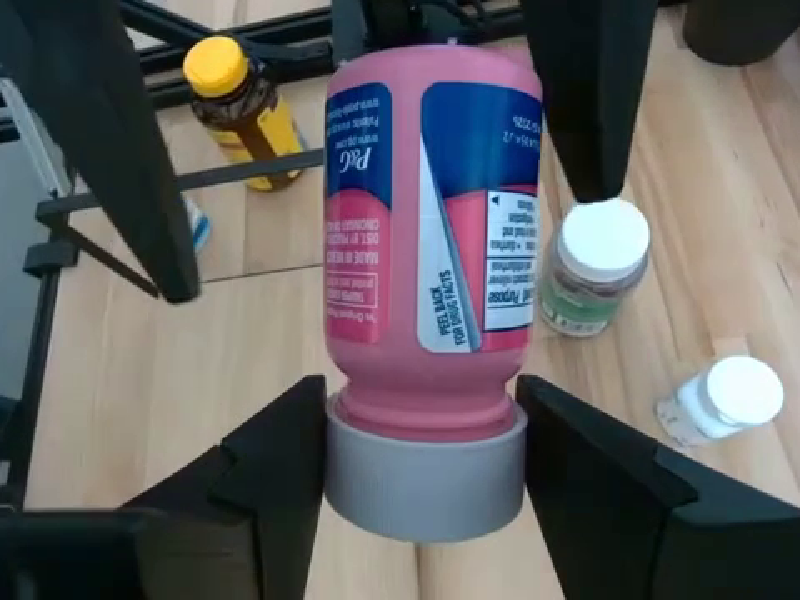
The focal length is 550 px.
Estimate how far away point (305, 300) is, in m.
0.428
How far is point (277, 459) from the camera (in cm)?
7.2
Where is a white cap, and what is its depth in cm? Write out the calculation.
Position in the image: (604, 239)
Endpoints: (558, 248), (648, 234)
Apparent span = sqrt((648 - 558)^2 + (248 - 234)^2) = 91 px
True span ≈ 5.2 cm
Distance = focal length * true span / apparent span = 550 * 5.2 / 91 = 31.4 cm
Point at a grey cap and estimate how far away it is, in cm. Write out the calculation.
Position in the image: (425, 492)
Endpoints: (328, 467), (522, 476)
Apparent span = sqrt((522 - 328)^2 + (476 - 467)^2) = 194 px
True span ≈ 3.3 cm
Distance = focal length * true span / apparent span = 550 * 3.3 / 194 = 9.4 cm
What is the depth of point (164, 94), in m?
0.587
